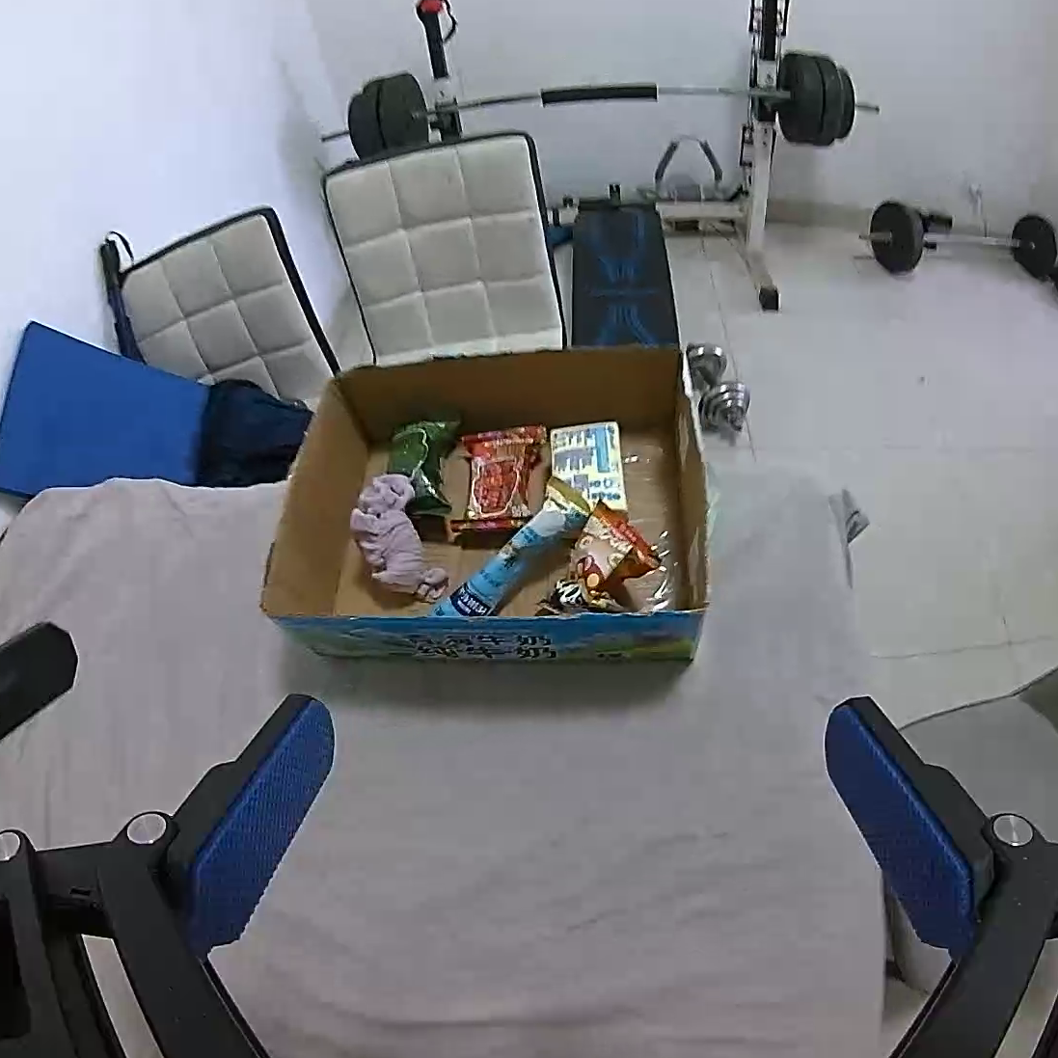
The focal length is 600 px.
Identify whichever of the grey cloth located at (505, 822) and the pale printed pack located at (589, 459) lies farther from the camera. I think the pale printed pack.
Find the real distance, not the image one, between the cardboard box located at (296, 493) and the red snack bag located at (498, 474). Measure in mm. Looks like 184 millimetres.
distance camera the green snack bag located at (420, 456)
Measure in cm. About 54.0 centimetres.
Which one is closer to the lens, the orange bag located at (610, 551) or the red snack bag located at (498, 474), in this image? The nearer one is the orange bag.
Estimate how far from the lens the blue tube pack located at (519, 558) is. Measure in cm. 47.6 centimetres from the camera.
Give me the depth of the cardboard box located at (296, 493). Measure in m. I'd say 0.478 metres.
